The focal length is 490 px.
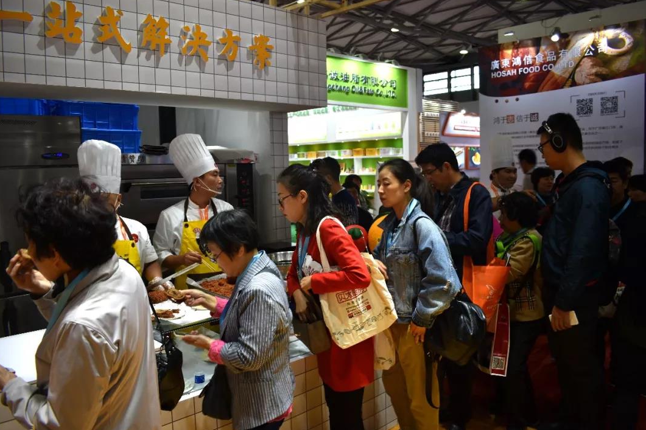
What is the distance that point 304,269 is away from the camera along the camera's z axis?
97.5 inches

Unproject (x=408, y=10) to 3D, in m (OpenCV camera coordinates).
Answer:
(1.90, -4.58, 10.99)

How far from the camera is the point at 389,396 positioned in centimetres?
311

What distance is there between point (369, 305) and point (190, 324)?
88cm

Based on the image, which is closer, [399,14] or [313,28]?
[313,28]

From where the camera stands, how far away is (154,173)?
15.0 feet

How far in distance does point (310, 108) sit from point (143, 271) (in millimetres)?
2409

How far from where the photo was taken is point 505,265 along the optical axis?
3.08m

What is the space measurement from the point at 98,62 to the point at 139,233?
1.24 meters

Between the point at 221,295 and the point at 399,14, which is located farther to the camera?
the point at 399,14

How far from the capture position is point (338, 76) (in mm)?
8149

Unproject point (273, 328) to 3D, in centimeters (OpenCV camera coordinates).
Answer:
(-18, 42, 183)

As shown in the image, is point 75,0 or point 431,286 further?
point 75,0

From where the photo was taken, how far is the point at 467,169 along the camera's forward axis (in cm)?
1394

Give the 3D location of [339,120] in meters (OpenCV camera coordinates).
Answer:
(0.40, -2.27, 11.85)

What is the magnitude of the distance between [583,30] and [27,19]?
5412mm

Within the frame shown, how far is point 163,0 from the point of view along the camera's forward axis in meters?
3.64

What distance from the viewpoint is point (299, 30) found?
4.60 m

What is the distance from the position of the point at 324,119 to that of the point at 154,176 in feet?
26.4

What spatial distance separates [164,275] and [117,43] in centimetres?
168

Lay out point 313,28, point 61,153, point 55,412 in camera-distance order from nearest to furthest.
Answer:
point 55,412 < point 61,153 < point 313,28

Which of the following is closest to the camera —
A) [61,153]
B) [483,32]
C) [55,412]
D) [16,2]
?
[55,412]

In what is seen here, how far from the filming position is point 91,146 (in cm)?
311
